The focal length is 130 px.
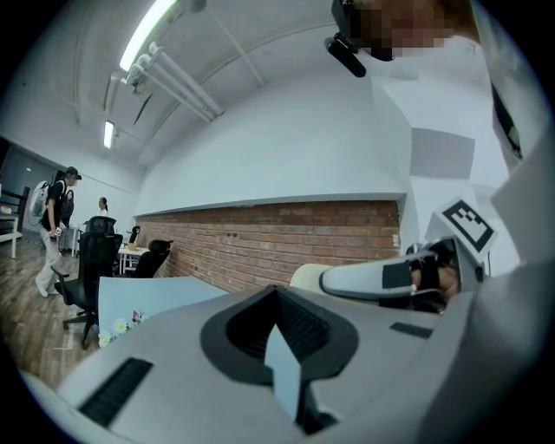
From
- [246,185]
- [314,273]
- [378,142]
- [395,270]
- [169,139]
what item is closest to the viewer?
[395,270]

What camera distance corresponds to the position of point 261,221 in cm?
91.8

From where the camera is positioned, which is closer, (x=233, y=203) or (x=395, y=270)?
(x=395, y=270)

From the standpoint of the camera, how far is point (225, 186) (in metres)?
0.960

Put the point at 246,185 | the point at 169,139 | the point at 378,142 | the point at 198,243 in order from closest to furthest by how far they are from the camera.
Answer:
the point at 378,142, the point at 246,185, the point at 198,243, the point at 169,139

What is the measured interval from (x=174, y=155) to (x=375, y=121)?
9.175ft

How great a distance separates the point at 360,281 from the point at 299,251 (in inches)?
27.12

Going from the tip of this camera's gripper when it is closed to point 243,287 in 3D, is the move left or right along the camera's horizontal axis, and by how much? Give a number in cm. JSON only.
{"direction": "left", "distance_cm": 24.9}

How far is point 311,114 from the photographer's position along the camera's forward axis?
2.601ft

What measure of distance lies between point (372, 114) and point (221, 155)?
1.262 meters

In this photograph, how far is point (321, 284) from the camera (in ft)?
0.362

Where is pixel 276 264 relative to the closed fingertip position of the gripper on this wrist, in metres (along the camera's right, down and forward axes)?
(-0.014, 0.225, 0.688)

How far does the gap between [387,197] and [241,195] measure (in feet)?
2.822

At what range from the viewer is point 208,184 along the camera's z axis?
107.6 centimetres

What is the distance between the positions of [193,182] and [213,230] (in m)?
0.585

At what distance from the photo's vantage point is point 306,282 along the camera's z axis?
0.389ft

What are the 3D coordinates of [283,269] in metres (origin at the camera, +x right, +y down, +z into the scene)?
(0.036, 0.298, 0.773)

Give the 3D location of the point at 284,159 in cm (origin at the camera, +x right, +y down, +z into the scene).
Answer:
(4.4, -39.5, 79.1)

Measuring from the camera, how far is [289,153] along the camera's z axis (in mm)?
783

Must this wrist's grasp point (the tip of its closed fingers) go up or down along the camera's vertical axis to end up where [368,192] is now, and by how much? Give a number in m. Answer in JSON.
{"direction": "up", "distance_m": 0.187}

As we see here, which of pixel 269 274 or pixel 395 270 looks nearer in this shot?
pixel 395 270

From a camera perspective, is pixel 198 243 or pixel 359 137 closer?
pixel 359 137

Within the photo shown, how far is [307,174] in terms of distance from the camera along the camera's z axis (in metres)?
0.698

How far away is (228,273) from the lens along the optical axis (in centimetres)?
93.6

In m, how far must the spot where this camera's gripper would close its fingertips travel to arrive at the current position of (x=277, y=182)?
0.717

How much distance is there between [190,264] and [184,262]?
0.136 meters

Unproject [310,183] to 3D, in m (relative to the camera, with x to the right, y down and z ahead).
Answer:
(0.177, -0.201, 0.679)
